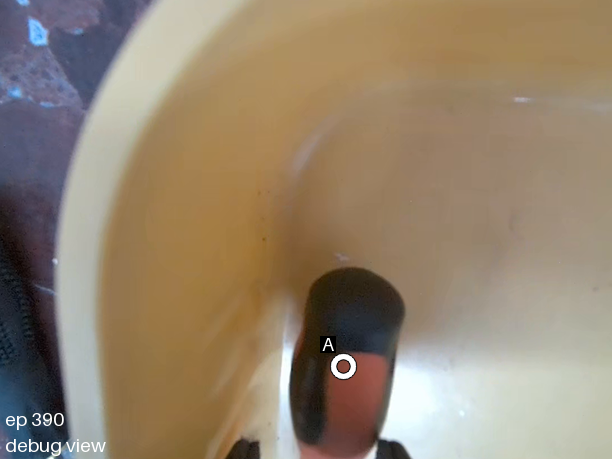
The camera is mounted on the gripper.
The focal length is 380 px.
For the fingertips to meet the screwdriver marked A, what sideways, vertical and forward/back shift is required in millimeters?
right: 6; up: 27; forward: 0

